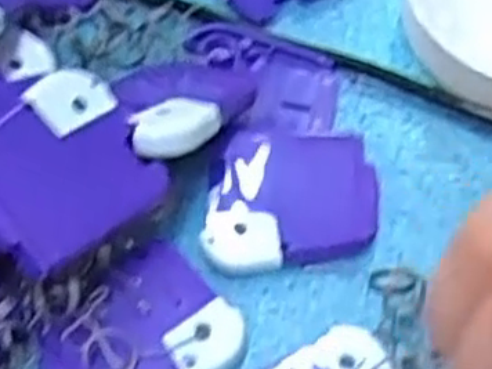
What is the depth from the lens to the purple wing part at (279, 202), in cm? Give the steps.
Edge pixels: (207, 202), (379, 202)
Actual size across the line of sight ≈ 6.2 cm
Apparent size = 379 - 207 = 172 px
Focal length ≈ 900 px
Distance from the camera = focal length × actual size / apparent size = 900 × 6.2 / 172 = 32.4 cm
